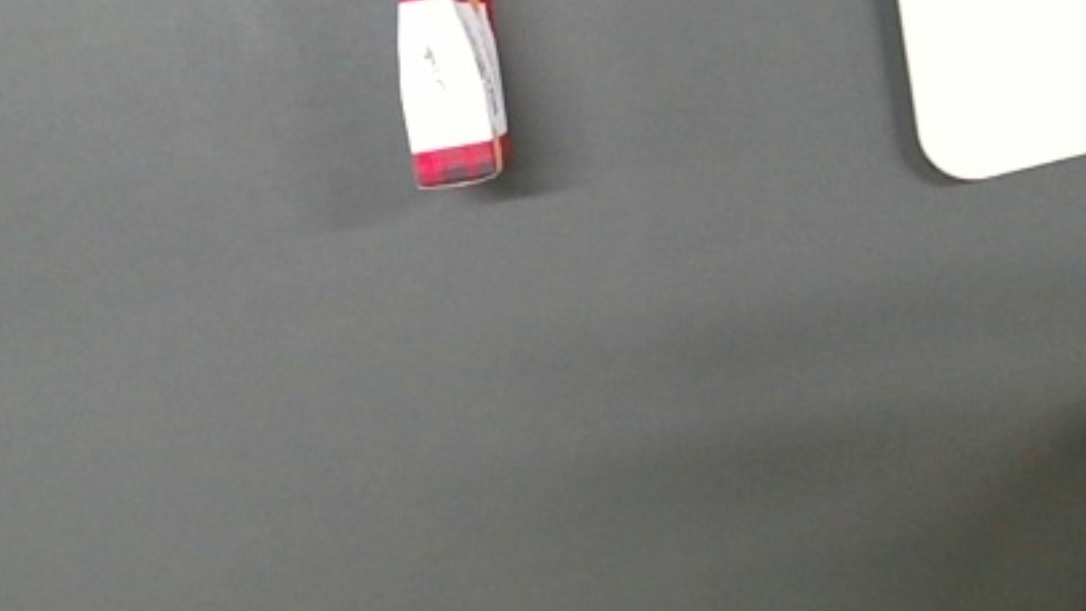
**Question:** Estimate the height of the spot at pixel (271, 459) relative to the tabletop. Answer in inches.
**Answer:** About 0.0in.

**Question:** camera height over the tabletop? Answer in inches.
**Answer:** About 24.9in.

